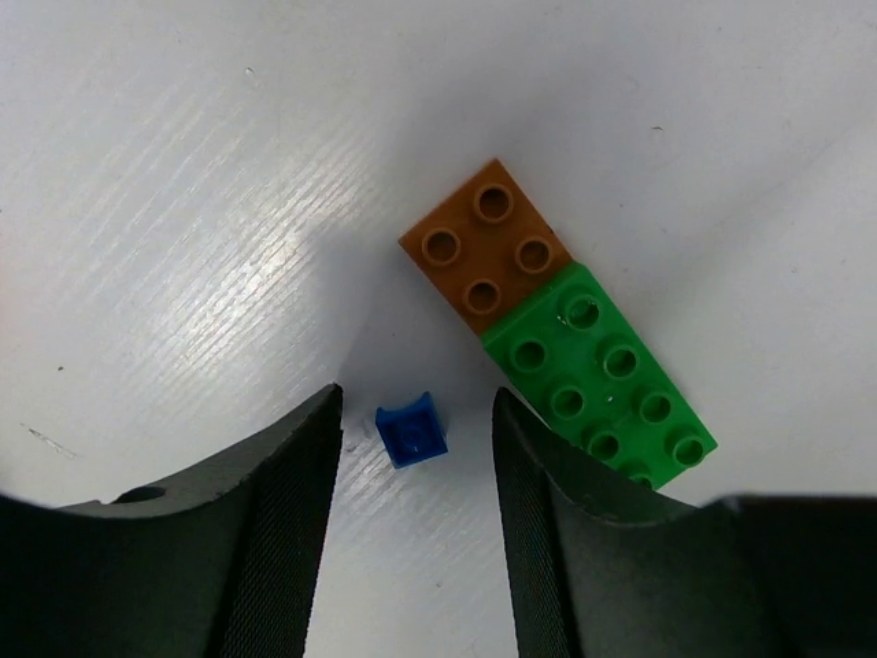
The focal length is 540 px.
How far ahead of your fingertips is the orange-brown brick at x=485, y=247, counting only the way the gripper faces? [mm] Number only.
19

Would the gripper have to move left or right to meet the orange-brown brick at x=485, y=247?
right

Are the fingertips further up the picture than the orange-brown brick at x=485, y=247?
no

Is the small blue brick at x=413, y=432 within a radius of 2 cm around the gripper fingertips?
yes

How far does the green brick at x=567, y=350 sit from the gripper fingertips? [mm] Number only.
44

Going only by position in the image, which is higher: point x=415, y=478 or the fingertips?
the fingertips

